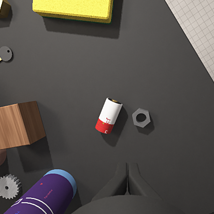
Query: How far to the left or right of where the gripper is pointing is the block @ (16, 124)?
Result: left: 0.161 metres
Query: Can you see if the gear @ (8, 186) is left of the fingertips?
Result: yes
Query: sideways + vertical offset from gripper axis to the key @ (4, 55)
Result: left: 0.199 metres; up: 0.089 metres
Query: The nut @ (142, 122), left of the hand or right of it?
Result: right
